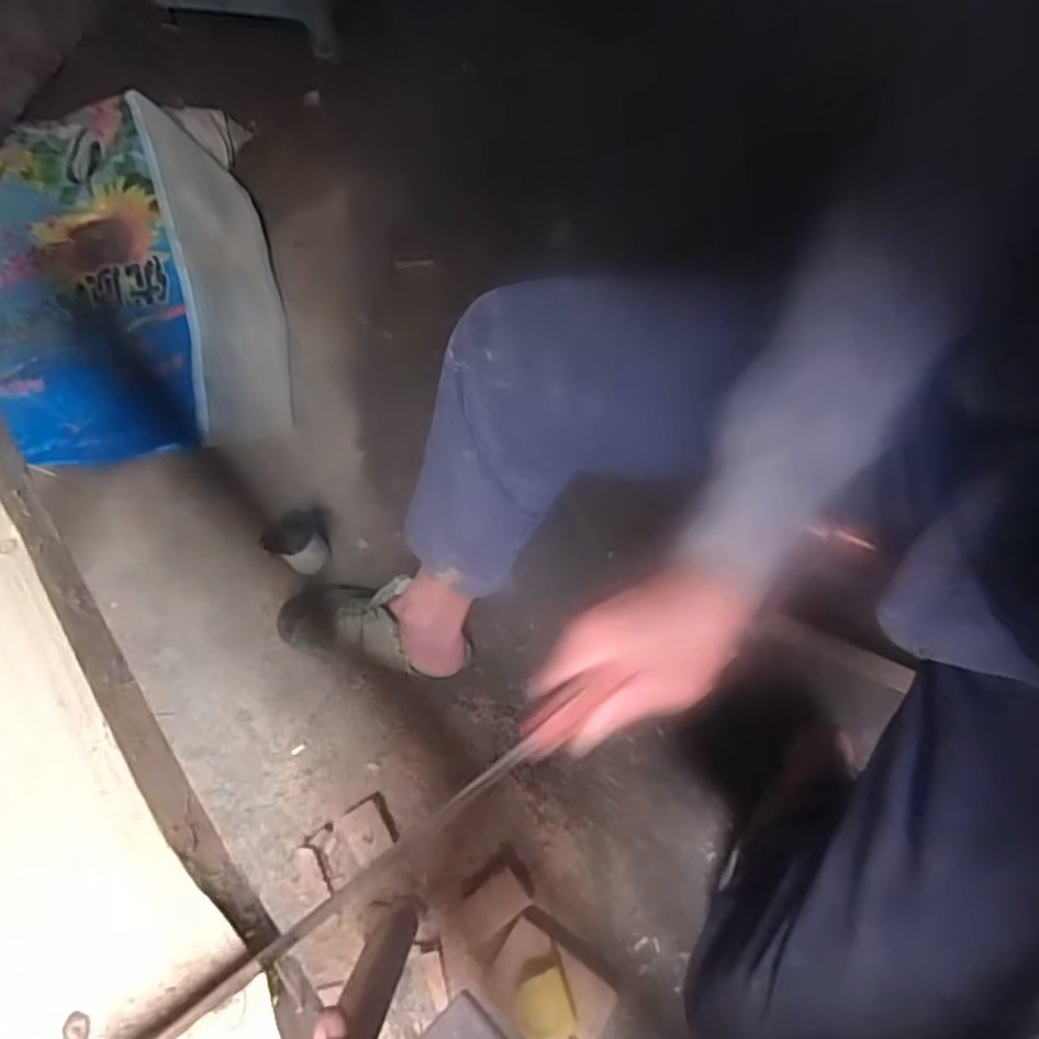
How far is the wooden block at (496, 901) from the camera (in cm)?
75.1
